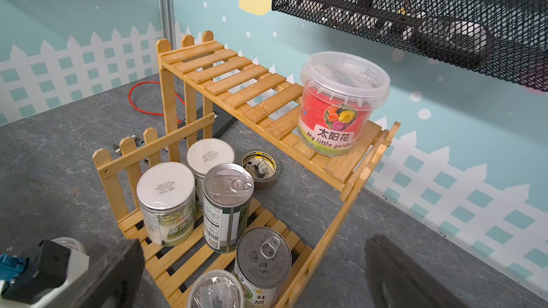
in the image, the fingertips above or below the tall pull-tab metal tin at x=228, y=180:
Below
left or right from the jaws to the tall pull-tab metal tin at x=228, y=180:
Left
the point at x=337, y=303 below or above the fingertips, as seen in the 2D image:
Below
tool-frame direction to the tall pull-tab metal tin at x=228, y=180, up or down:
Down
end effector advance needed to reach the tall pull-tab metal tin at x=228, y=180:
22.4 cm
